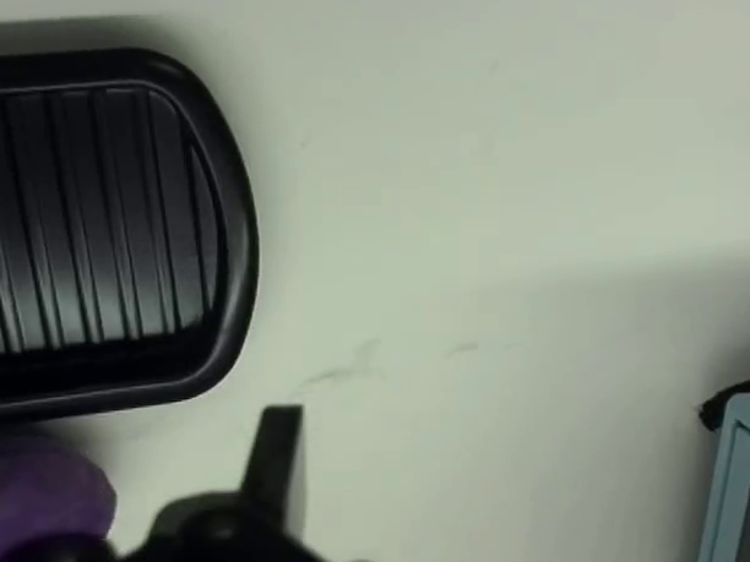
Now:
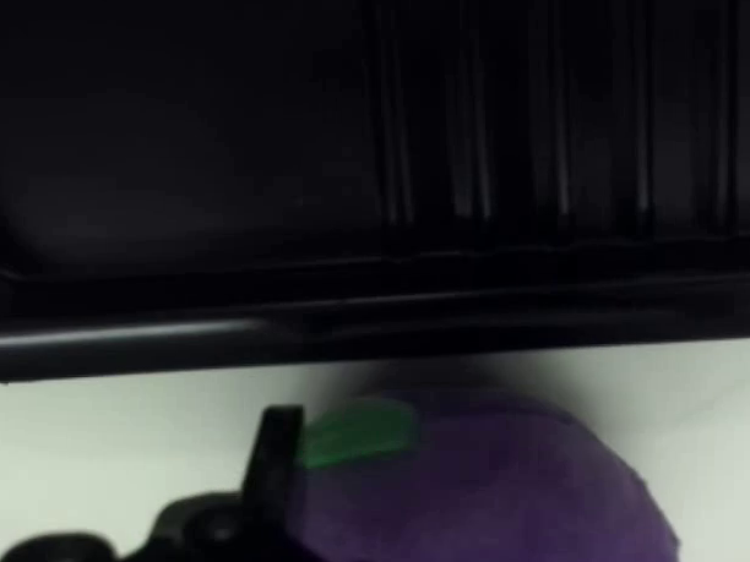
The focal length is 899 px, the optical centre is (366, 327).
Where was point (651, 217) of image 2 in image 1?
[102, 347]
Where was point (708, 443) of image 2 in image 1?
[153, 445]
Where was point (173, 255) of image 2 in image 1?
out of view
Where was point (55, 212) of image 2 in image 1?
out of view
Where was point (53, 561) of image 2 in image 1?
on the gripper
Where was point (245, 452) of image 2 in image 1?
out of view
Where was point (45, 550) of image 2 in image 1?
on the gripper
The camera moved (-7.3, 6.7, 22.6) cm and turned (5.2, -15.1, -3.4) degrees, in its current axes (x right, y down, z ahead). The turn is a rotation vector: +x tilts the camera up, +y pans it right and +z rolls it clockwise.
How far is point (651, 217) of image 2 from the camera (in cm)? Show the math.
Same point in image 1: (102, 347)
Lens distortion: small
With the camera's turn undone = (102, 347) rotated by (-5.2, 15.1, 3.4) degrees = (342, 419)
Parallax in x = 342 - 651 = -309 px
Pixels from centre = 342 - 366 = -24 px
Depth = (focal length × move right - pixels from centre × move ahead) / parallax = (899 × (-7.3) - (-24) × 22.6) / (-309) = (-6562.7 - (-542.4)) / (-309) = -6020.3 / (-309) = 19.5 cm
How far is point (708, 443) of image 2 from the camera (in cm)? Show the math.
Same point in image 1: (153, 445)
Lens distortion: small
With the camera's turn undone = (153, 445) rotated by (-5.2, 15.1, 3.4) degrees = (384, 519)
Parallax in x = 384 - 708 = -324 px
Pixels from centre = 384 - 366 = 18 px
Depth = (focal length × move right - pixels from centre × move ahead) / parallax = (899 × (-7.3) - 18 × 22.6) / (-324) = (-6562.7 - 406.8) / (-324) = -6969.5 / (-324) = 21.5 cm
